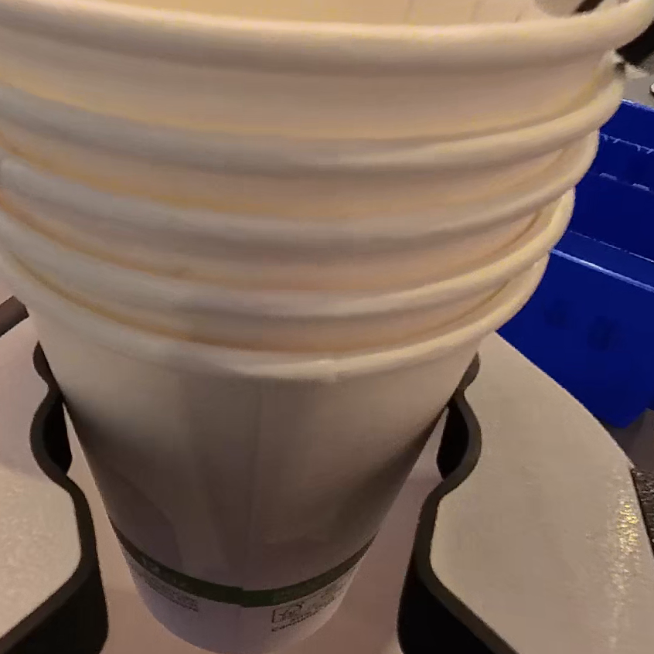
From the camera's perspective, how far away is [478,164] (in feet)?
0.194

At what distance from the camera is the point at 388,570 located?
0.299 meters

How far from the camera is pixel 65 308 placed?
0.070 metres

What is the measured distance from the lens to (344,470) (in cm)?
9.1

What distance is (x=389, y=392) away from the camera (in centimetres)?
7.9

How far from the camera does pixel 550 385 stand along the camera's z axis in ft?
0.361

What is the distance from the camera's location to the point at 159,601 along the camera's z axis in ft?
0.425

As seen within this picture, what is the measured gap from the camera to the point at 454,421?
104mm
